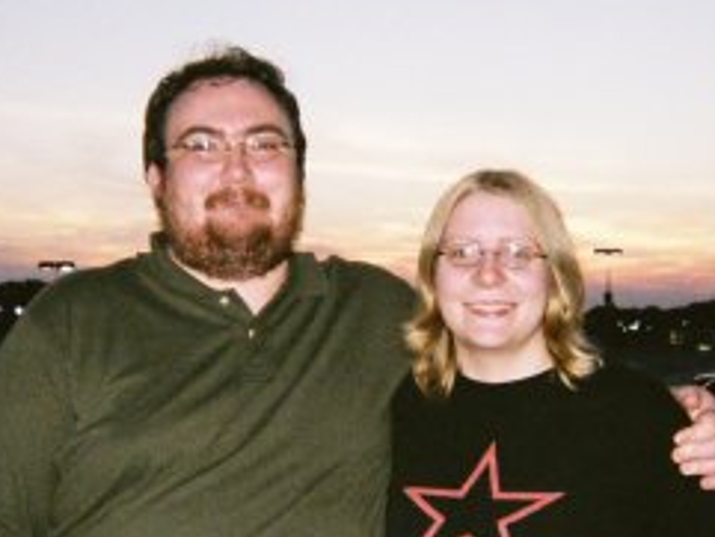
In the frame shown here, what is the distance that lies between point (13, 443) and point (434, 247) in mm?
954

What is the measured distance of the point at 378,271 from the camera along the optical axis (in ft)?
9.25

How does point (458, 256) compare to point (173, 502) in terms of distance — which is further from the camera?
point (458, 256)

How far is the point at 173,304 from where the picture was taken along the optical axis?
2.28 metres

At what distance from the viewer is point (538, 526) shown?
227cm

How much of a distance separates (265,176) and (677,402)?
917mm

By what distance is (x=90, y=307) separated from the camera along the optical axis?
87.7 inches

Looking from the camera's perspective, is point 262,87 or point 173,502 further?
point 262,87

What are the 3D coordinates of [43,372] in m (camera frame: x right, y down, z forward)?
(-0.52, 0.17, 2.12)

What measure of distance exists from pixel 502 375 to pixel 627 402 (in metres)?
0.25

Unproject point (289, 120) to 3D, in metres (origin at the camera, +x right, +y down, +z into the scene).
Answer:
(-0.13, -0.28, 2.50)

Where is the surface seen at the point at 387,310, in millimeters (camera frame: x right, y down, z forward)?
(60, 85, 2618)

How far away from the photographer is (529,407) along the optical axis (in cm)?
240

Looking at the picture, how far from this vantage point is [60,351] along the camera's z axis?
215 cm

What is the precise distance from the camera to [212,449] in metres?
2.11

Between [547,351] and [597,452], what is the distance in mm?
262

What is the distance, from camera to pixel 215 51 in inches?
102

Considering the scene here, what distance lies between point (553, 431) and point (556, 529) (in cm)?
19

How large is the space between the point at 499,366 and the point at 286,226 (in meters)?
0.50

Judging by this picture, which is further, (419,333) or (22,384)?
(419,333)

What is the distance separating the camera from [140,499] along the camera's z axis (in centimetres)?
209
